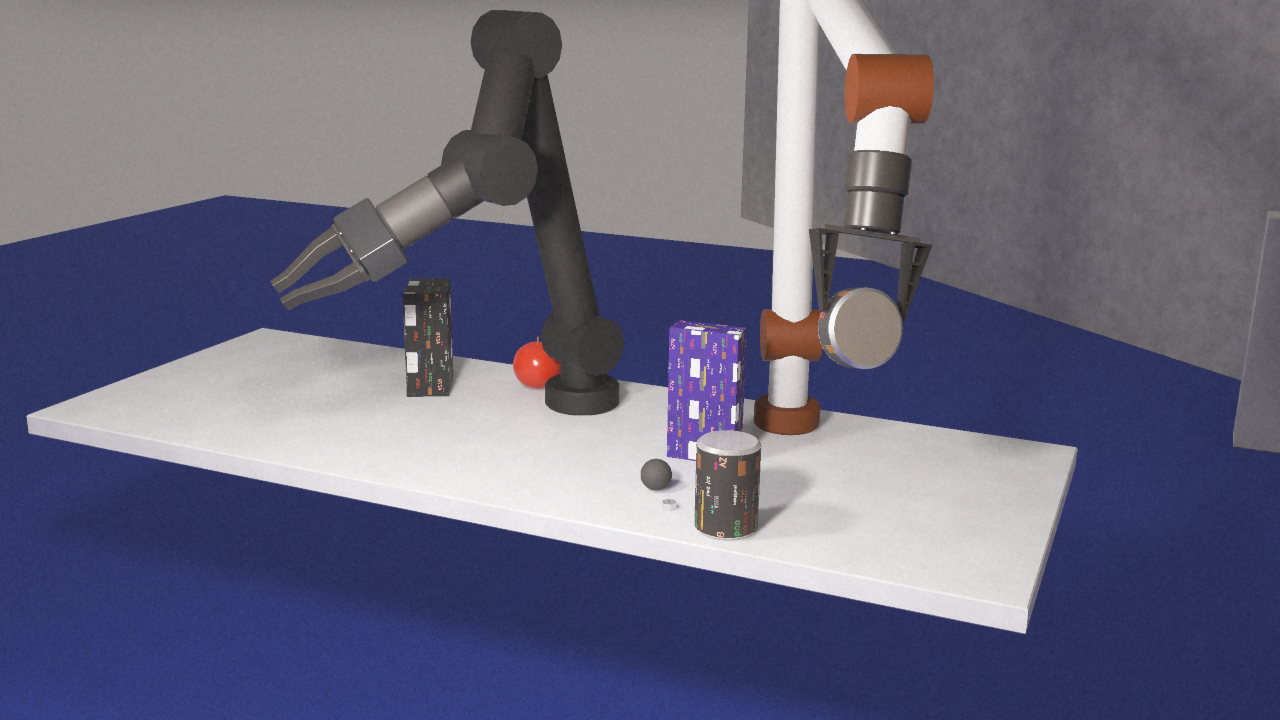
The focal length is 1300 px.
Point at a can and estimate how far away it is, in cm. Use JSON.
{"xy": [860, 328], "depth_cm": 134.6}
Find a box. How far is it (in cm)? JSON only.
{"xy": [428, 337], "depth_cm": 193.1}
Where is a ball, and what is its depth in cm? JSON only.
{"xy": [656, 474], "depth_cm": 160.0}
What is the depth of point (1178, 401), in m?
4.228
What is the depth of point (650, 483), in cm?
160.4
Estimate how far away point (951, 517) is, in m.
1.555
